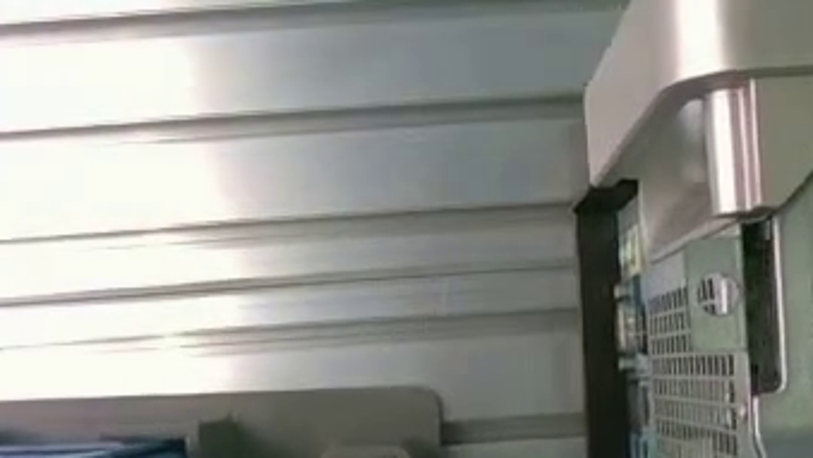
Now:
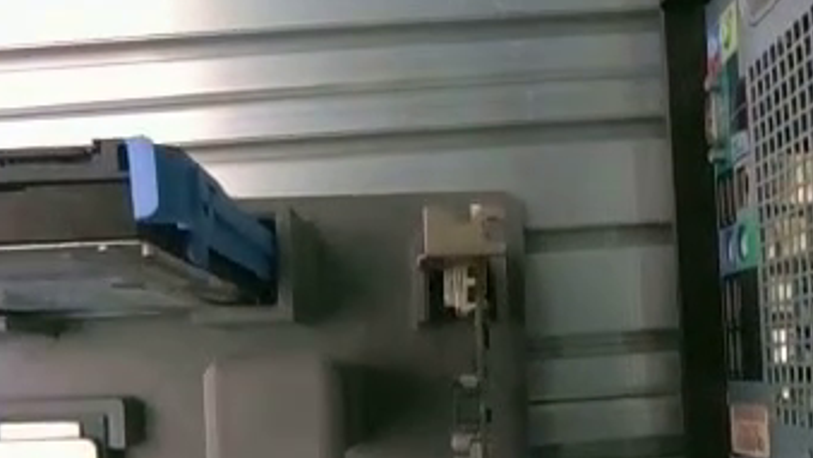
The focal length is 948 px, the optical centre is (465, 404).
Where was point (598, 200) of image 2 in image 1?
[515, 392]
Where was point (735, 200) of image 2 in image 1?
[641, 413]
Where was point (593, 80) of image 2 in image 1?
[510, 274]
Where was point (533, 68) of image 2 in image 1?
[450, 262]
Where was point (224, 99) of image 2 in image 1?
[145, 293]
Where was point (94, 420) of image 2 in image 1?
out of view
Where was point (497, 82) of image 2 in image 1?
[415, 276]
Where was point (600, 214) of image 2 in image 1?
[517, 407]
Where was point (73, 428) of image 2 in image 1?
out of view
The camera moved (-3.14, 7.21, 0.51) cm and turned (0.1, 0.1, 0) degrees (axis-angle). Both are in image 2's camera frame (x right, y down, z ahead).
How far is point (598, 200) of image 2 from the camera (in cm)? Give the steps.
Same point in image 1: (515, 392)
Lens distortion: small
Corrected for the turn = (515, 392) rotated by (-0.1, -0.1, 0) degrees = (513, 394)
Parallax in y = 394 − 200 = 194 px
Pixels from centre = 394 − 404 = -10 px
Depth = (focal length × move down − pixels from centre × move ahead) / parallax = (948 × 7.21 − (-10) × 0.51) / 194 = (6835.08 − (-5.1)) / 194 = 6840.18 / 194 = 35.3 cm
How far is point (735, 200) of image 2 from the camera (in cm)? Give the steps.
Same point in image 1: (641, 413)
Lens distortion: small
Corrected for the turn = (641, 413) rotated by (-0.1, -0.1, 0) degrees = (639, 415)
Parallax in y = 415 − 200 = 215 px
Pixels from centre = 415 − 404 = 11 px
Depth = (focal length × move down − pixels from centre × move ahead) / parallax = (948 × 7.21 − 11 × 0.51) / 215 = (6835.08 − 5.61) / 215 = 6829.47 / 215 = 31.8 cm
